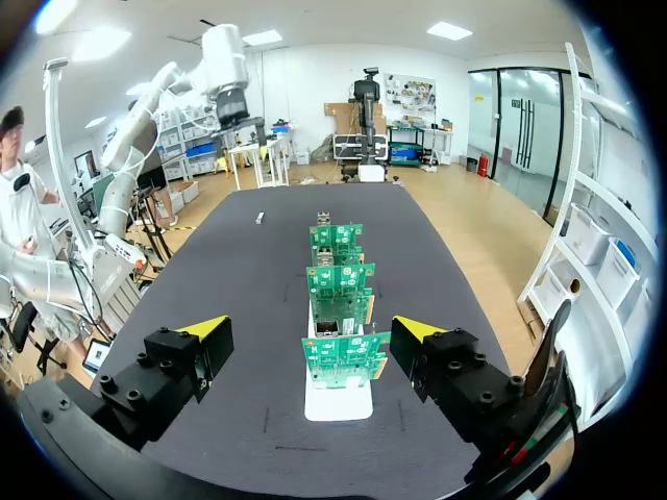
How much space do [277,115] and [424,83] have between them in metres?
2.83

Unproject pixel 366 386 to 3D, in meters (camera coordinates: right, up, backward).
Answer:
(0.055, -0.172, -0.218)

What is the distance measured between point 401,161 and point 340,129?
48.28 inches

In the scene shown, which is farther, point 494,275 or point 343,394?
point 494,275

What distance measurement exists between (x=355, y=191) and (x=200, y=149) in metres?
4.26

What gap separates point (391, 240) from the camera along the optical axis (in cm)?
48.9

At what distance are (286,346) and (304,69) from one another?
4.14 m

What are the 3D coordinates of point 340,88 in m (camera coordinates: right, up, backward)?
(0.355, 2.713, -3.142)

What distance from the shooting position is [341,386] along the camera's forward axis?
19.8 centimetres

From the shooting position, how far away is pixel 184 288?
394mm

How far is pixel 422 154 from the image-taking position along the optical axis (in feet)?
11.34

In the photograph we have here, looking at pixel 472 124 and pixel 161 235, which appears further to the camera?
pixel 472 124

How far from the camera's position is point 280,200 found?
72.1 centimetres

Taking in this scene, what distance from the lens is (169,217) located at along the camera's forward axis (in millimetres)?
2390

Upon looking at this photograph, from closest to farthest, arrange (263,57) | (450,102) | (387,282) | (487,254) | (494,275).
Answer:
(387,282), (494,275), (487,254), (263,57), (450,102)

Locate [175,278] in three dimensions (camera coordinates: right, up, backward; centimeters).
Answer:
(-32.8, -8.1, -41.9)

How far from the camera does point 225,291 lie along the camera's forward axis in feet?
1.27

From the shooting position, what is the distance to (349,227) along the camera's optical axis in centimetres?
26.2

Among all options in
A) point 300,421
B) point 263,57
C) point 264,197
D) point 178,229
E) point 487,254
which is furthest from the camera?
point 263,57

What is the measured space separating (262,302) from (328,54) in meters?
4.16

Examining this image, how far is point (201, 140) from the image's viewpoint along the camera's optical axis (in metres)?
3.73

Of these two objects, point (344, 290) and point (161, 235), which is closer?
point (344, 290)

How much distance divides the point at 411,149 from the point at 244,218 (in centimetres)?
374.2
